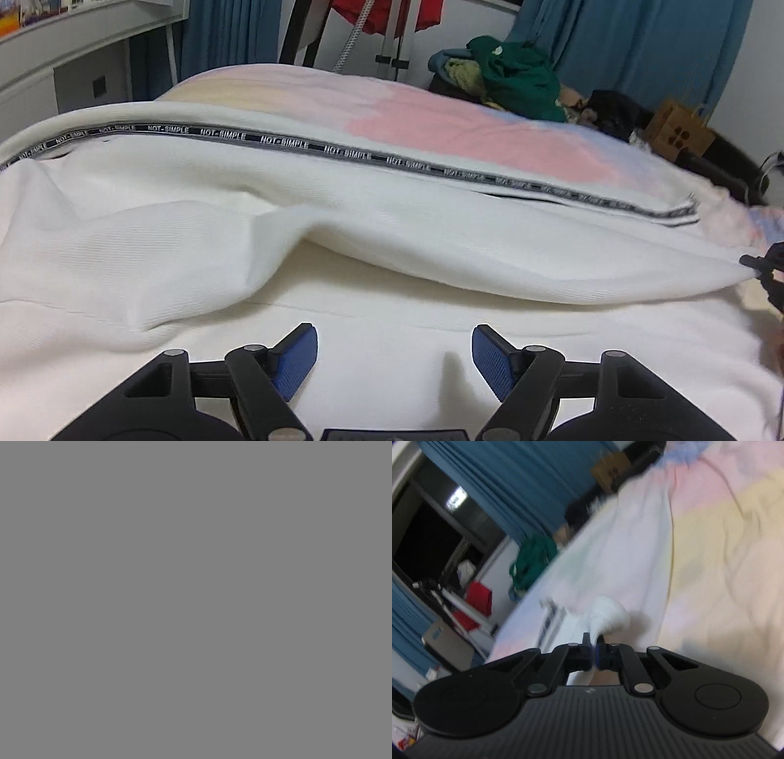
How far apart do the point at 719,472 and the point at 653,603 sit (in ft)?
0.96

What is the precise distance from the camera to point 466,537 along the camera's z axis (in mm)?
1450

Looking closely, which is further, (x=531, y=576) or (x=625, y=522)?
(x=531, y=576)

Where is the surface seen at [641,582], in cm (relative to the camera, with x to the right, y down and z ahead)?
(6.1, -1.7, 21.9)

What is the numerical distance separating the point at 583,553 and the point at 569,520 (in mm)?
961

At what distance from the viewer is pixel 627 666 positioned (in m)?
0.07

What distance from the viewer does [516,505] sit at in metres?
1.32

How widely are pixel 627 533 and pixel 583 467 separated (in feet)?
5.02

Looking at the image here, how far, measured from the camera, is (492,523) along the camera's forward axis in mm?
1500

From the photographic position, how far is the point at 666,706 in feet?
0.15

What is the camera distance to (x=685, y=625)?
0.482ft

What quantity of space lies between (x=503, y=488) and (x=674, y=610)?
164.7 centimetres

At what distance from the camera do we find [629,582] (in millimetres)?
237

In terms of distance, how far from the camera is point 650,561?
0.23 meters

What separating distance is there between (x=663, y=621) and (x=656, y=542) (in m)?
0.13

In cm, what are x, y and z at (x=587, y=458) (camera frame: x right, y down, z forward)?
(-3.8, -129.0, 135.4)

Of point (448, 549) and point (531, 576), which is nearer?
point (531, 576)

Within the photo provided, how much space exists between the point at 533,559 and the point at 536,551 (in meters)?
0.07

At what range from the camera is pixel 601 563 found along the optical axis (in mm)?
312

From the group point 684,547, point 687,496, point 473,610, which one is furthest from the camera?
point 473,610

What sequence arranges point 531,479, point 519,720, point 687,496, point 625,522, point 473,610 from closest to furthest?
1. point 519,720
2. point 687,496
3. point 625,522
4. point 473,610
5. point 531,479

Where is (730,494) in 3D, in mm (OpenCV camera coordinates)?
(204, -150, 178)

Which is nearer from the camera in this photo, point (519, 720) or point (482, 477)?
point (519, 720)
